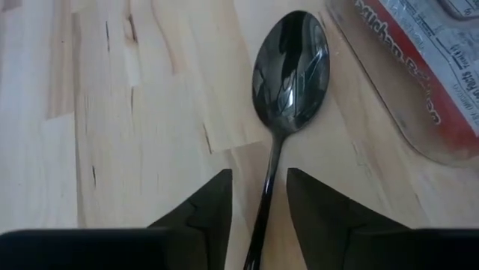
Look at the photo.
(1) What left-right and up-down translation of the end effector aligns it with the dark spoon at (288, 67), leaving depth alone? Answer in centimetres. Reply in plain English.
Solution: The offset is 1.6 centimetres right and 4.6 centimetres up.
(2) how far do I still have to push forward to be even with the dark spoon at (288, 67)
Answer in centimetres. Reply in plain English.
Solution: About 4.4 centimetres, forward only.
